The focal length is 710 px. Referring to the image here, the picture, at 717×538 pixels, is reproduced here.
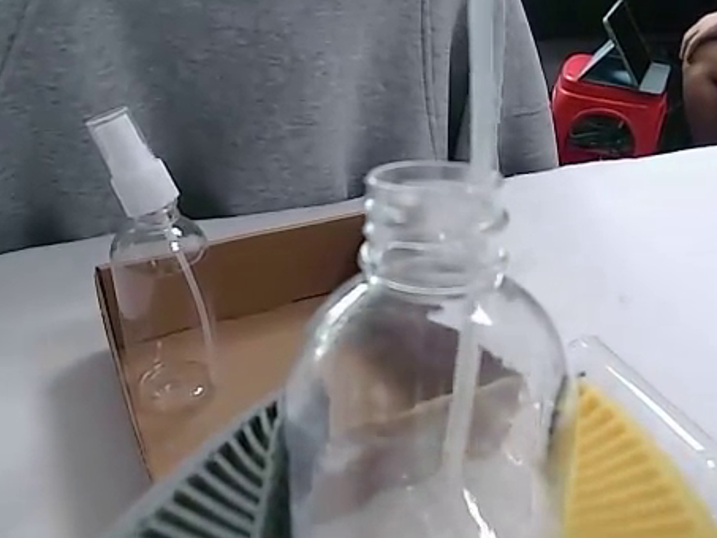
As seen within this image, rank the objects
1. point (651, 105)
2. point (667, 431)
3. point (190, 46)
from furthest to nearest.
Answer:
point (651, 105) > point (190, 46) > point (667, 431)

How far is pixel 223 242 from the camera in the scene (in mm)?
401

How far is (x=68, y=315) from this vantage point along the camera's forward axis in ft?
1.44

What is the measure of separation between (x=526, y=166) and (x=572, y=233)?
100 millimetres

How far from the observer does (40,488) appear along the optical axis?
13.06 inches

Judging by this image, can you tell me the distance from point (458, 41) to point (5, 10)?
281 mm

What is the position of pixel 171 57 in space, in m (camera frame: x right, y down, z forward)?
(-0.118, -0.134, 0.459)

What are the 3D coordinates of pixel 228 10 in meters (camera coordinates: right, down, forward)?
(-0.080, -0.161, 0.448)

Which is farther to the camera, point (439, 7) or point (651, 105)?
point (651, 105)

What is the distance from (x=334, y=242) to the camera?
433 millimetres

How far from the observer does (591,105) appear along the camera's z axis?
1.45m

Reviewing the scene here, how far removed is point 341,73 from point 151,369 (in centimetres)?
23.3

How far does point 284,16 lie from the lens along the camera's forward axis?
0.46 metres

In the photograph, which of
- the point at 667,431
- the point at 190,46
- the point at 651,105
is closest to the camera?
the point at 667,431

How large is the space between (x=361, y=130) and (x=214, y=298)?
17.9cm

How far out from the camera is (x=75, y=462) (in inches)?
13.51

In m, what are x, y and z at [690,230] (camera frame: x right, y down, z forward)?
(0.236, -0.028, 0.496)

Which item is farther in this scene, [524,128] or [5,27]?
[524,128]

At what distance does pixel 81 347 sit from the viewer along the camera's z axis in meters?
0.41

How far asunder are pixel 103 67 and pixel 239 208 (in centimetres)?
13.4

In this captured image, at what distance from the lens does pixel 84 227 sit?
0.51 metres

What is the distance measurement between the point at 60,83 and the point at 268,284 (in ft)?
0.58

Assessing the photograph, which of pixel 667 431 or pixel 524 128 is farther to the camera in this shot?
pixel 524 128
